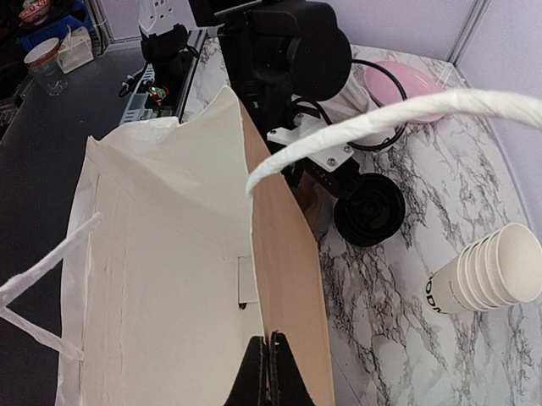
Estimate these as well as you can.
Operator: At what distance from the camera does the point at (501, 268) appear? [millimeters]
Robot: 214 millimeters.
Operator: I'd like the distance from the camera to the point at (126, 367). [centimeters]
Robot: 31.4 centimeters.
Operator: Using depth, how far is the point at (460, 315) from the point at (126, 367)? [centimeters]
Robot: 49.0 centimeters.
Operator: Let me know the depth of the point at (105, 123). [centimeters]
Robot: 52.6 centimeters.
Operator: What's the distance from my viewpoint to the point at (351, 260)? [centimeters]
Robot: 40.3 centimeters.
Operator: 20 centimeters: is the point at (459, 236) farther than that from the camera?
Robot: Yep.
